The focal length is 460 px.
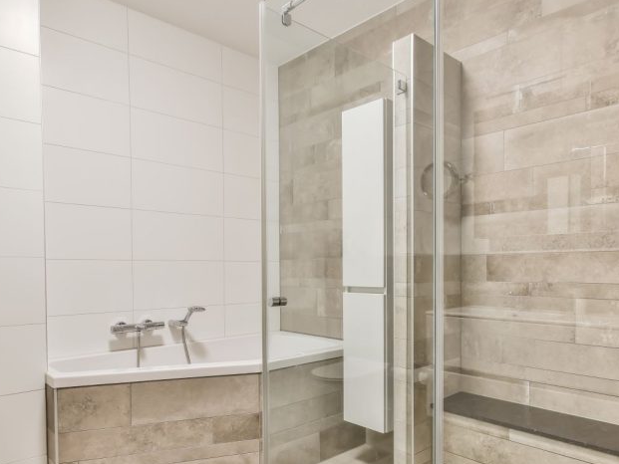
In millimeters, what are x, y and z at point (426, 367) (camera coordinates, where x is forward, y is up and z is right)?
(1104, -339, 292)

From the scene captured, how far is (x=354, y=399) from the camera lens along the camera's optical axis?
1280 millimetres

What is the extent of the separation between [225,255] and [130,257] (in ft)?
2.13

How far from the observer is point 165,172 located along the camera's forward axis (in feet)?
10.4

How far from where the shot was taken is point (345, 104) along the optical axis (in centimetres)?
141

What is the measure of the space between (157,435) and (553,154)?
2.02m

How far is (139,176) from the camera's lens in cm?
307

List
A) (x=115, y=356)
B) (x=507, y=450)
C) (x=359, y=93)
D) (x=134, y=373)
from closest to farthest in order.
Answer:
(x=507, y=450) < (x=359, y=93) < (x=134, y=373) < (x=115, y=356)

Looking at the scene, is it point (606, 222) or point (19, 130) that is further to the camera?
point (19, 130)

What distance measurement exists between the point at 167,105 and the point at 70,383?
1872 millimetres

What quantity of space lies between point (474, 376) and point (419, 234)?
386 millimetres

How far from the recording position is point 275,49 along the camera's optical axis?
160cm

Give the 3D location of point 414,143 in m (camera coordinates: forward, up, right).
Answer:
(1.17, 0.22, 0.27)

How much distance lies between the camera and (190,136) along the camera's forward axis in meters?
3.30

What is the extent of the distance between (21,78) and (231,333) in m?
1.92

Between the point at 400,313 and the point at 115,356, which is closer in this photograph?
the point at 400,313

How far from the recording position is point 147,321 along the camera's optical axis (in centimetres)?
296

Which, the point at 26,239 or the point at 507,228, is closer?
the point at 507,228

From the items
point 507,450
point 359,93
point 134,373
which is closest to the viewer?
point 507,450

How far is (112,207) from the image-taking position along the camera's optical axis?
2.95m

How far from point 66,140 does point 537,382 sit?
276cm

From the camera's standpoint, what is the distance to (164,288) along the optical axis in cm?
310

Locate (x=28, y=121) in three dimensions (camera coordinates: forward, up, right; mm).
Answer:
(2296, 490, -1267)
